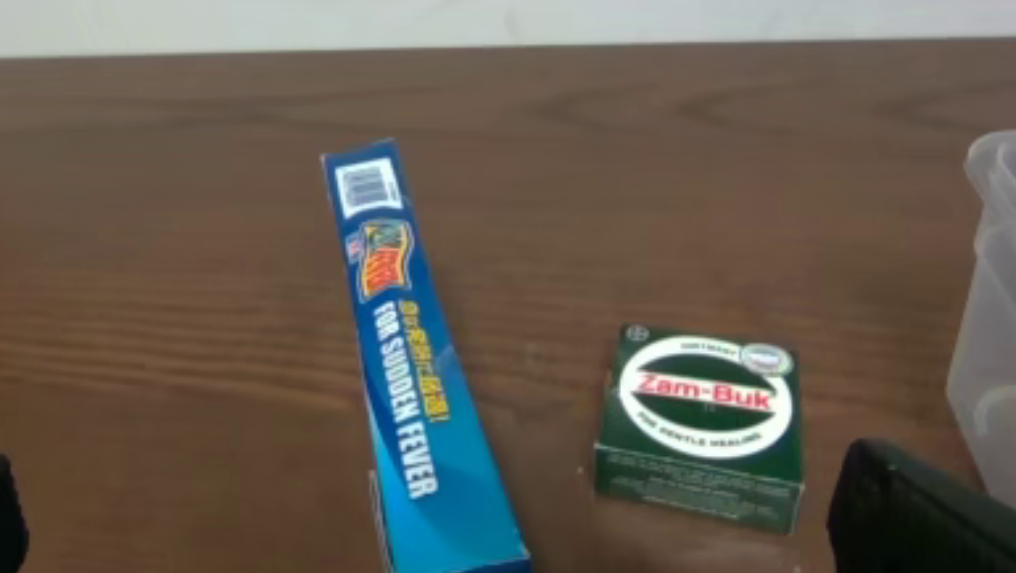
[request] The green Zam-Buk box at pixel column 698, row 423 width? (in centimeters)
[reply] 6.2 centimeters
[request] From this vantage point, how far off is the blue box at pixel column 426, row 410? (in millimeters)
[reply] 186 millimeters
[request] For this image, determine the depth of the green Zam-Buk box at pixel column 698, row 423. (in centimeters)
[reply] 27.5 centimeters
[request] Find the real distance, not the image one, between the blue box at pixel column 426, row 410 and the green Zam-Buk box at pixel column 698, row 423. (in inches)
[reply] 5.1 inches
